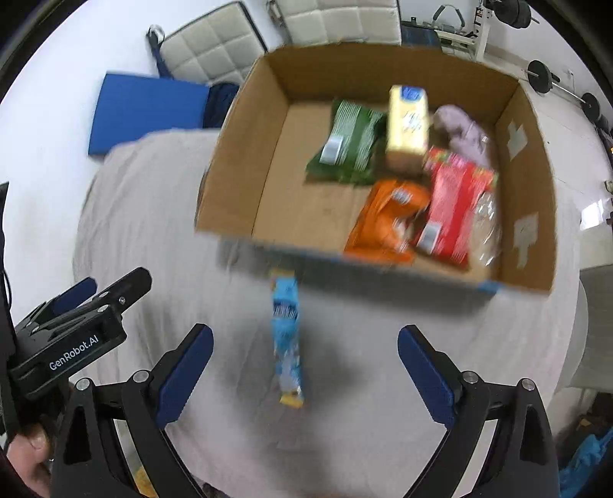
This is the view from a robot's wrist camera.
Locate a yellow pack with one point. Answer: (x=408, y=126)
camera to the orange packet at (x=387, y=222) distance pls
In cm, please. Answer: Approximately 21.8 cm
How far does the red packet at (x=456, y=207) sit from pixel (x=263, y=400)? In cm, please. Answer: Approximately 30.9 cm
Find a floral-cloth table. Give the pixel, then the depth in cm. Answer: Not in the image
Checking: how far is pixel (x=291, y=292) from pixel (x=395, y=372)? In cm, please. Answer: Approximately 14.8 cm
